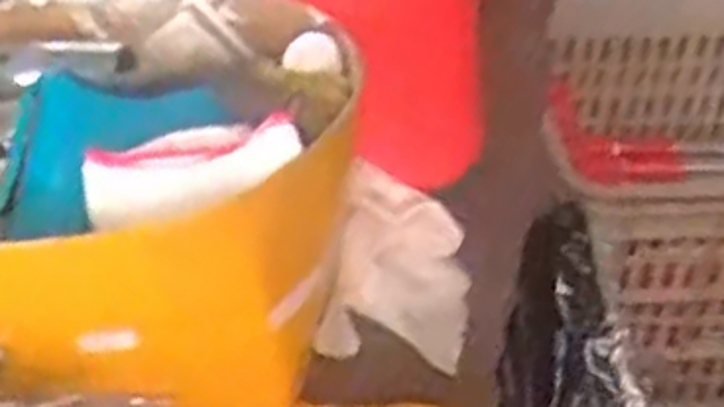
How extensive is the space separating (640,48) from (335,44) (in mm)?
941

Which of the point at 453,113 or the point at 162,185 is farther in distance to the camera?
the point at 453,113

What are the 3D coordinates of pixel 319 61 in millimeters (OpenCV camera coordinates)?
(-16, -52, 429)

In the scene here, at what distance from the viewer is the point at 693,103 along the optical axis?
1.364 meters

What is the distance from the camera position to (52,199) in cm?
37.8

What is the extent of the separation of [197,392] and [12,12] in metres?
0.169

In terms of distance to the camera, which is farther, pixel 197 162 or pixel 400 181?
pixel 400 181

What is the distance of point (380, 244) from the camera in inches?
17.65

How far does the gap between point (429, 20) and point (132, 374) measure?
0.183 metres

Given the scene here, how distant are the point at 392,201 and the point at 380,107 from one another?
0.039 m

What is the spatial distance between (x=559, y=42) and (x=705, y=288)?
0.340 m

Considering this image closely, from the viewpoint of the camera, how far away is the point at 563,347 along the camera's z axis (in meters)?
0.943

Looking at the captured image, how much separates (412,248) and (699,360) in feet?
2.487

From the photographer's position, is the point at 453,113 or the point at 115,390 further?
the point at 453,113

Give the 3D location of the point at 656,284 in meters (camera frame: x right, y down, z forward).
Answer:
(0.266, 0.074, 1.101)

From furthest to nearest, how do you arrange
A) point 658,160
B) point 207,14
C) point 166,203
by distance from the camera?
point 658,160
point 207,14
point 166,203

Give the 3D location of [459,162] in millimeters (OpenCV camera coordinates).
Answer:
(39, -17, 489)

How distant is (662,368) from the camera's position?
3.756ft

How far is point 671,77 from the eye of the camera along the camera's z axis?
1.350 m

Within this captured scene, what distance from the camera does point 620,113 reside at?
137.8cm

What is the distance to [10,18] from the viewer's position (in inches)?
17.76

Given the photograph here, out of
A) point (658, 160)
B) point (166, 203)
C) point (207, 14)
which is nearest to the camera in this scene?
point (166, 203)

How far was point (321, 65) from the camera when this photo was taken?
0.430m
